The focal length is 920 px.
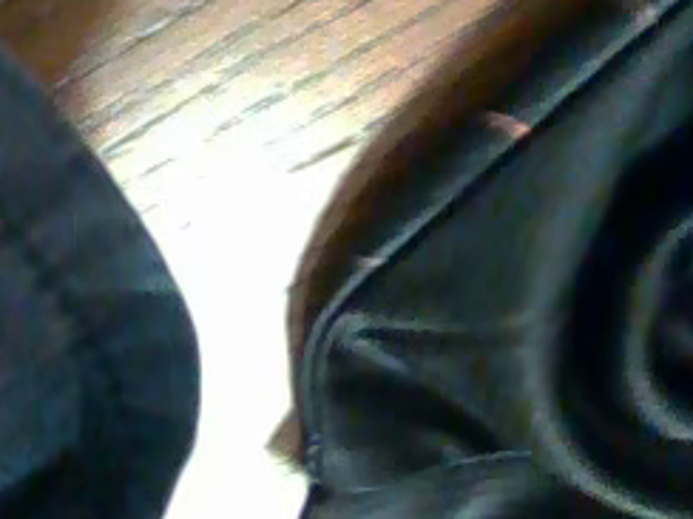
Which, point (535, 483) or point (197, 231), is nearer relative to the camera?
point (197, 231)

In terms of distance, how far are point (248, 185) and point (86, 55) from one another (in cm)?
2.5

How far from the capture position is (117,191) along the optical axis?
0.341ft

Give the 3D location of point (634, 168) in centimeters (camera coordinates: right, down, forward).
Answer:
(3.0, -1.0, 11.1)

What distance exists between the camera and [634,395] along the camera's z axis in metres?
0.12

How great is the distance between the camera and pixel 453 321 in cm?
11.3

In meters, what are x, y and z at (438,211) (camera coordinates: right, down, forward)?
(0.010, -0.005, 0.109)

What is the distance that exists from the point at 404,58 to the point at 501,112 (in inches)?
0.47

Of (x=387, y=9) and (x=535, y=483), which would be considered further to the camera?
(x=535, y=483)

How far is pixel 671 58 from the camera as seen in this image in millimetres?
106

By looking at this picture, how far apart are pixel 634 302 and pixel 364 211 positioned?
32mm

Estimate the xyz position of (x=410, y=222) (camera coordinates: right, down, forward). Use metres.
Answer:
(0.007, -0.004, 0.110)

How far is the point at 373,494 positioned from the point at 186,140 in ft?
0.18

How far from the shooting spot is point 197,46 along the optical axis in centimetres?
10.0

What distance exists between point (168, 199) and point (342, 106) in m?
0.02

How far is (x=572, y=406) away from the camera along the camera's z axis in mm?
117

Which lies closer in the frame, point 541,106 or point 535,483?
point 541,106

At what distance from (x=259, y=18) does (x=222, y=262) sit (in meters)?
0.03

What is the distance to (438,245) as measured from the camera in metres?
0.11

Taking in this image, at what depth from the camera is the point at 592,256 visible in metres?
0.11

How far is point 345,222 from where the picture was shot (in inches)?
4.63
